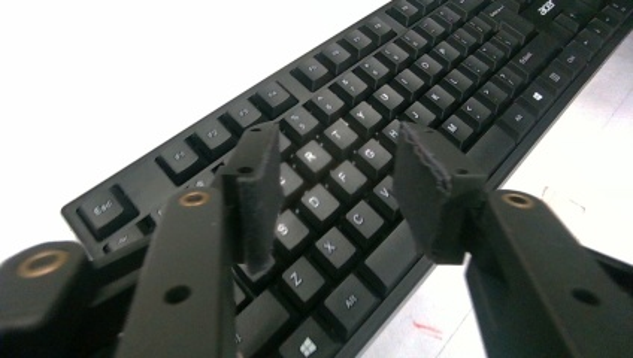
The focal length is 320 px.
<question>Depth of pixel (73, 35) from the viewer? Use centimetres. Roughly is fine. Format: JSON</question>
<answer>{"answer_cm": 21}</answer>
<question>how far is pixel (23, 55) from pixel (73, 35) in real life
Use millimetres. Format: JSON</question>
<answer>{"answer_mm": 31}</answer>
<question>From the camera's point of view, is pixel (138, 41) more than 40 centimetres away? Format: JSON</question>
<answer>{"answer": false}</answer>
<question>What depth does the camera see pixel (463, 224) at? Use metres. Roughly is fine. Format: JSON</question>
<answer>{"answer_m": 0.08}</answer>
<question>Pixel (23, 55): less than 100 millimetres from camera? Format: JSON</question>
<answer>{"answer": false}</answer>
